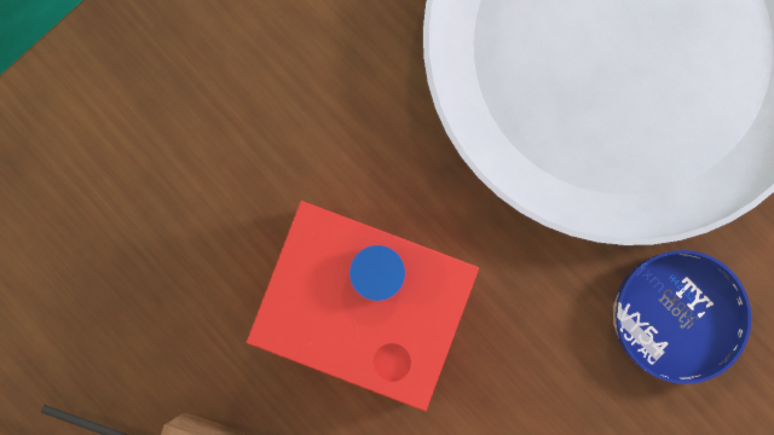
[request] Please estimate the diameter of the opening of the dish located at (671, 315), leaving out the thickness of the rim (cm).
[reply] 6 cm
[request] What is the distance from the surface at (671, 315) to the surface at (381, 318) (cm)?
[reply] 16 cm
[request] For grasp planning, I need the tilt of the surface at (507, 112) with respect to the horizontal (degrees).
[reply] 0°
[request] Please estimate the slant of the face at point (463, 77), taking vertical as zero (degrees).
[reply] 66°
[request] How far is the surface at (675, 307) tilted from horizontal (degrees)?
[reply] 0°
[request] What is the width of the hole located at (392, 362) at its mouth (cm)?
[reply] 2 cm
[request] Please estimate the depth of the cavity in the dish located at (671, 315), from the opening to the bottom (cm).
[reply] 1 cm
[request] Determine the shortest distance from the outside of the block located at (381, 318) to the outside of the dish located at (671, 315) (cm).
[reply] 8 cm
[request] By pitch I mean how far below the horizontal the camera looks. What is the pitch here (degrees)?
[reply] 86°
